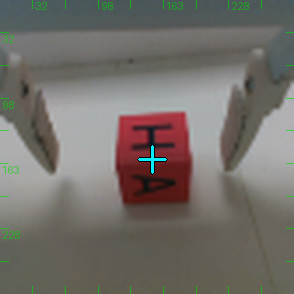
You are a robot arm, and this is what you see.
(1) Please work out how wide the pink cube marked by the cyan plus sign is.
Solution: Approx. 1.2 in
